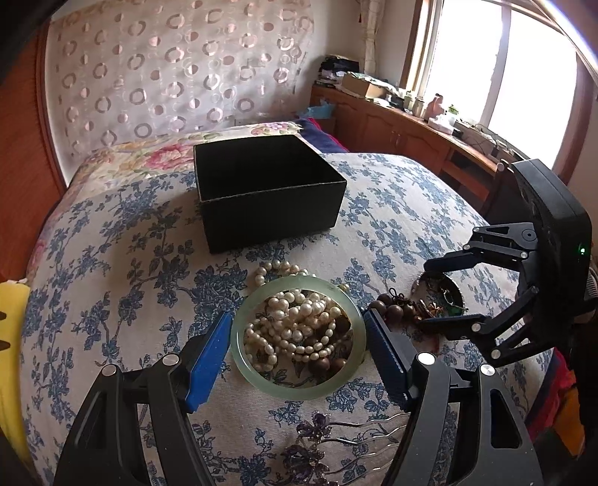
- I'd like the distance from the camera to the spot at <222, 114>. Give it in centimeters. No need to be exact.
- That's 168 centimeters.
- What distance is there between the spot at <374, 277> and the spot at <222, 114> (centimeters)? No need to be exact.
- approx 208 centimeters
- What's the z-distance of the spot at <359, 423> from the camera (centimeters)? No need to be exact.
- The depth is 12 centimeters.
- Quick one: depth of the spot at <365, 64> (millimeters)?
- Depth: 1472 millimeters.
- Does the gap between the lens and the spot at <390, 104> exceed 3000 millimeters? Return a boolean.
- false
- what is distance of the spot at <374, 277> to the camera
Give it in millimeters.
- The spot at <374, 277> sits about 200 millimeters away.
